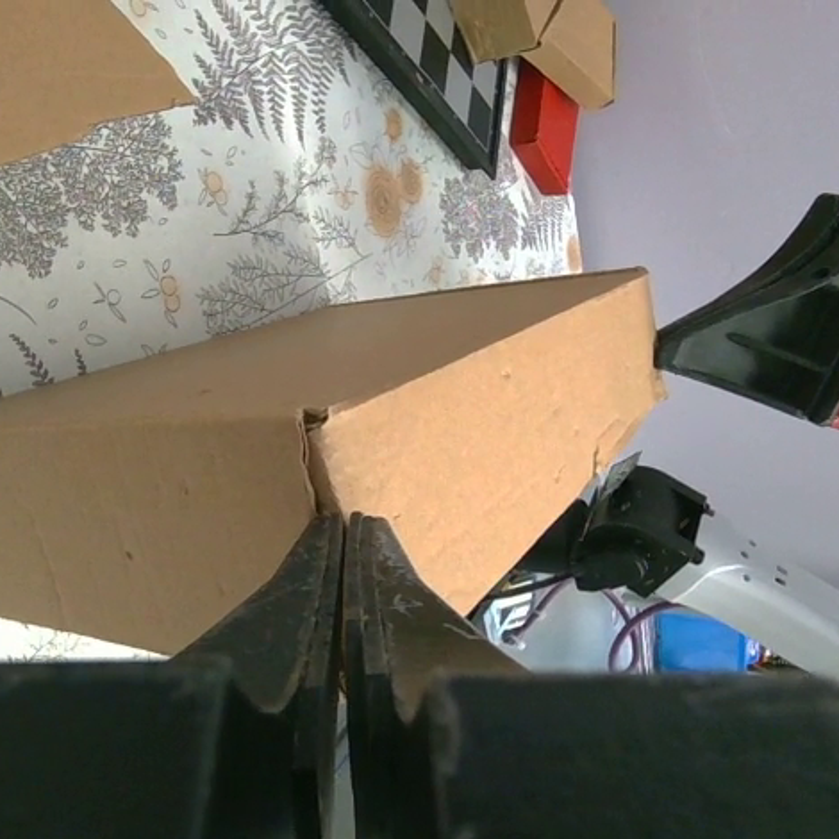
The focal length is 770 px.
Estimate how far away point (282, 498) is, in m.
0.15
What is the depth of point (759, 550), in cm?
56.0
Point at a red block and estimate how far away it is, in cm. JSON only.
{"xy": [545, 111], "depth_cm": 66.0}
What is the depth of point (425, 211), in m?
0.54
